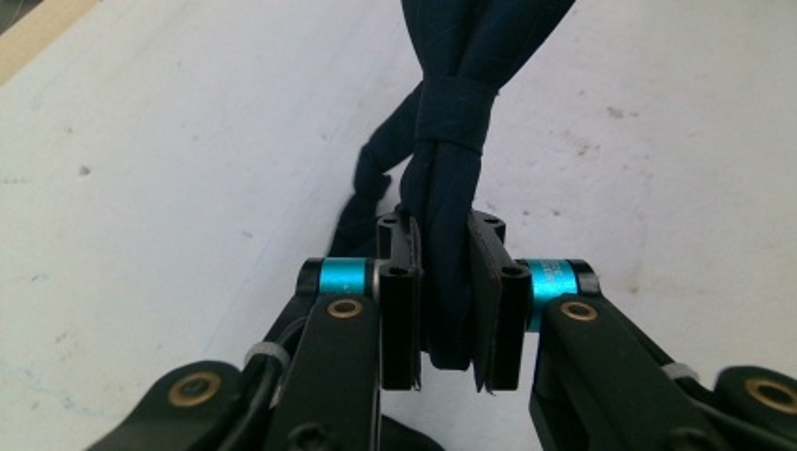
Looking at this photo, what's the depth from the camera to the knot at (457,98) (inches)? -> 3.2 inches.
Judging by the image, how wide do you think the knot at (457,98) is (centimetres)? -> 1.5 centimetres.
